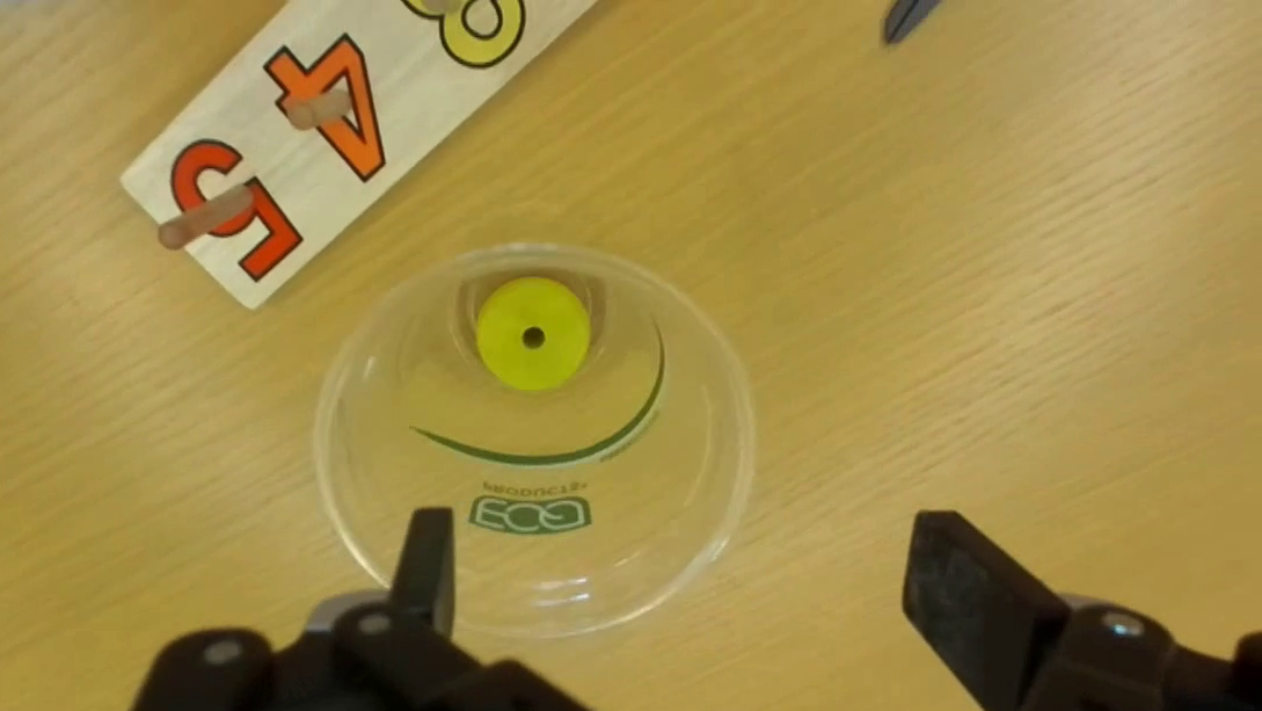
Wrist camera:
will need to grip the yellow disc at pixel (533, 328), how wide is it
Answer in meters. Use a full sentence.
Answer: The yellow disc at pixel (533, 328) has a width of 0.036 meters.
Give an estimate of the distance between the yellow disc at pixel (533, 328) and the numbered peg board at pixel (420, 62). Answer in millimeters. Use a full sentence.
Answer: The real-world distance between the yellow disc at pixel (533, 328) and the numbered peg board at pixel (420, 62) is approximately 88 millimeters.
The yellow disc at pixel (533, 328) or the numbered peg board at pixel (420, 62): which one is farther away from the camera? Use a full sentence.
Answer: Of the yellow disc at pixel (533, 328) and the numbered peg board at pixel (420, 62), the camera is farther from the yellow disc.
